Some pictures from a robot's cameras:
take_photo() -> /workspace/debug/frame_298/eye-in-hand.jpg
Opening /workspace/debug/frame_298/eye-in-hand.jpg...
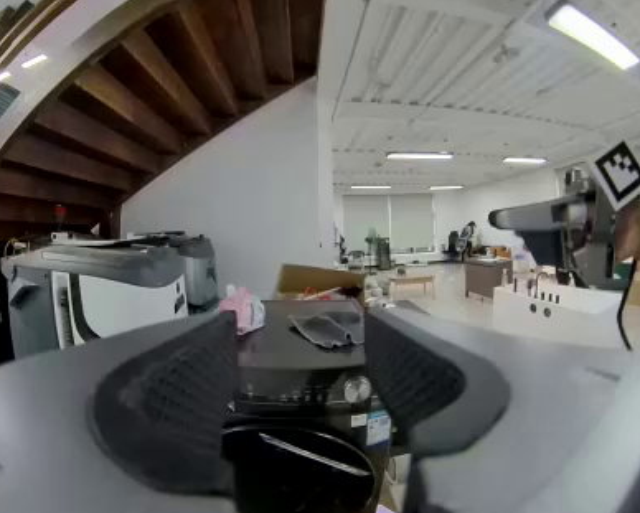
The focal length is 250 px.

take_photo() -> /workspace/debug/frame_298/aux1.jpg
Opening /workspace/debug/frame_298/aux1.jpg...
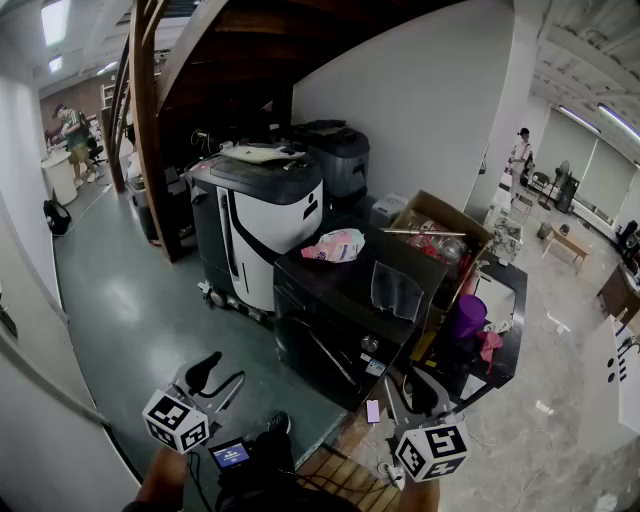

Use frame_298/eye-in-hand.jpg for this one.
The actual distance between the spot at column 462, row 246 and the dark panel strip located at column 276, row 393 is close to 5.7 metres.
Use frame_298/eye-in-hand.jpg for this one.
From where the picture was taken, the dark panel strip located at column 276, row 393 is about 0.6 metres away.
